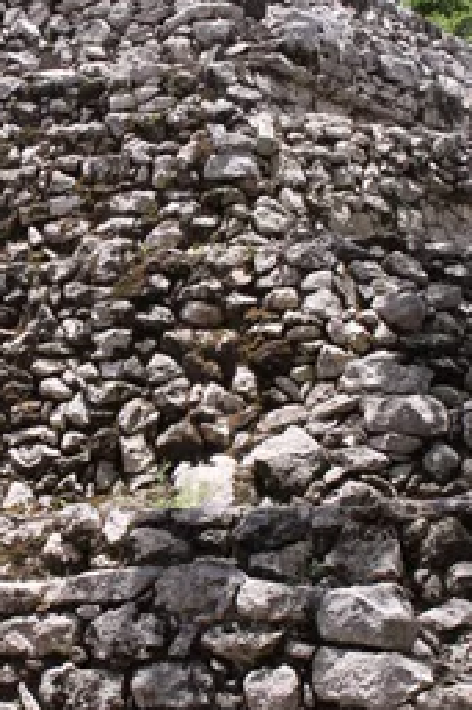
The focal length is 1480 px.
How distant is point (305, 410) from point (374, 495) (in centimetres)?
91

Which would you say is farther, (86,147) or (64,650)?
(86,147)

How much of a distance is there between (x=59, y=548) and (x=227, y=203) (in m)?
2.90

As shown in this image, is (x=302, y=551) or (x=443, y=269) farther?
(x=443, y=269)

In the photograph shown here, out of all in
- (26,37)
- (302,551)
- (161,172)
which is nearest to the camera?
(302,551)

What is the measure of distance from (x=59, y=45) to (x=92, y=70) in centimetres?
84

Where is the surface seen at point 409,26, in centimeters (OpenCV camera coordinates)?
(153, -290, 1320)

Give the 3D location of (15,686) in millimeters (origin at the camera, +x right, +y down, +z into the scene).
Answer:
(-897, 1346, 5985)

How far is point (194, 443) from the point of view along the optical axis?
723 cm

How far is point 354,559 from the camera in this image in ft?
19.0

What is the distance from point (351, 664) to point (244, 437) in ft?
6.17

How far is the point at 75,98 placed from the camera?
9908mm

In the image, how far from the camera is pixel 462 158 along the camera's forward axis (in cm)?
1066

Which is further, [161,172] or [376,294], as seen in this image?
[161,172]

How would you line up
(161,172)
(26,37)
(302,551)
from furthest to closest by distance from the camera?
(26,37), (161,172), (302,551)

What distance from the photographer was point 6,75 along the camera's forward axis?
1061 cm

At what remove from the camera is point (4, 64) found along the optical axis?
10.9m

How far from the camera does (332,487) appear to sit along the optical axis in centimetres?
654

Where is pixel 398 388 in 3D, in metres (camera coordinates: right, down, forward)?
(0.75, 0.15, 6.87)

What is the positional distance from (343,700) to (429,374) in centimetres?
201

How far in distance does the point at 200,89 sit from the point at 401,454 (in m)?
3.77

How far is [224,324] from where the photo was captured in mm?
7801

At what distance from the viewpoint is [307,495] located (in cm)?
654
